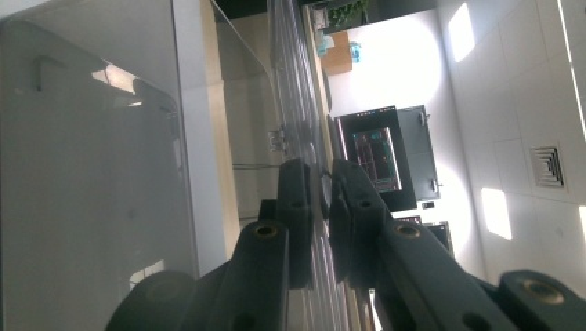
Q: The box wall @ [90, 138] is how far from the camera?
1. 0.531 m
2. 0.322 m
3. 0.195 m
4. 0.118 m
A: 3. 0.195 m
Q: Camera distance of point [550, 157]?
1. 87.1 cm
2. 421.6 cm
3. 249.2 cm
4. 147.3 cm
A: 3. 249.2 cm
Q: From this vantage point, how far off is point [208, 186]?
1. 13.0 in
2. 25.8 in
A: 1. 13.0 in
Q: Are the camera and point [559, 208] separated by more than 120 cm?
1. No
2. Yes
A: 2. Yes
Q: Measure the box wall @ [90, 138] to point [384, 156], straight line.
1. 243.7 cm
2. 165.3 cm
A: 2. 165.3 cm
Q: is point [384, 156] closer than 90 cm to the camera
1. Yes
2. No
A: 2. No
